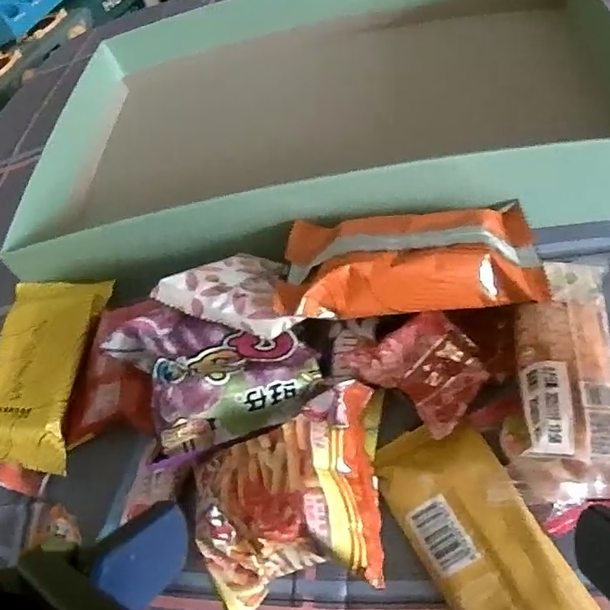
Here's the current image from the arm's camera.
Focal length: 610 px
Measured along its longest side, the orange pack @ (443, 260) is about 11.0 centimeters.
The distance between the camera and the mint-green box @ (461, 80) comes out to 37.7 centimeters.
